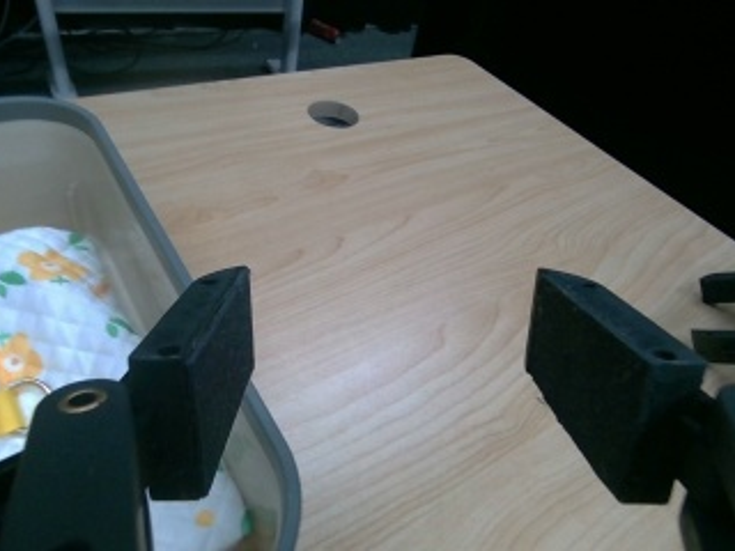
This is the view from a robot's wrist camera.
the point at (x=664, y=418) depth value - 7.1 centimetres
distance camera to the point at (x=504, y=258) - 38.1 centimetres
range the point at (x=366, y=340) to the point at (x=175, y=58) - 179.7 centimetres
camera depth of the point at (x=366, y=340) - 30.1 centimetres
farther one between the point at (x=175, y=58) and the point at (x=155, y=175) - the point at (x=175, y=58)
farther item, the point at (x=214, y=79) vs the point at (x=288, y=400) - the point at (x=214, y=79)
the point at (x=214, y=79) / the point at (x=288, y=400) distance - 170.2 centimetres
